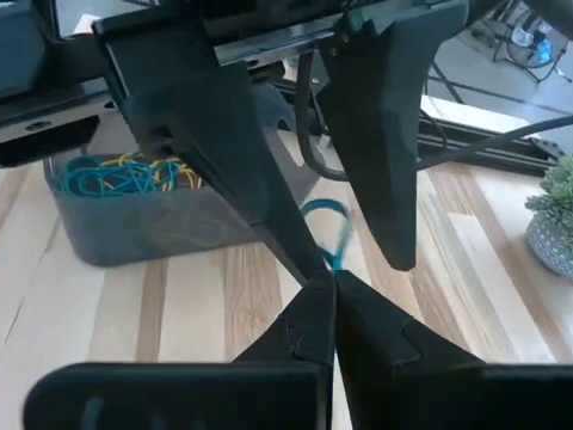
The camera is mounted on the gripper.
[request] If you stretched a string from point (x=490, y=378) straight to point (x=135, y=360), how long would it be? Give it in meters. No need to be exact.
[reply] 0.26 meters.
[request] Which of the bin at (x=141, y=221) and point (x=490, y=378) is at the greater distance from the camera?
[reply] The bin at (x=141, y=221).
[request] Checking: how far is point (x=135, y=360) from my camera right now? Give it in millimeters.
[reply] 253 millimeters.
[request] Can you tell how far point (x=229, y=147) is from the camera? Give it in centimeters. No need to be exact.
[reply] 10 centimeters.
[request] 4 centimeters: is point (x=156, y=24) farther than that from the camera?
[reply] Yes.
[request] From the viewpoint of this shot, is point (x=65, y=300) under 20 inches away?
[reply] Yes.
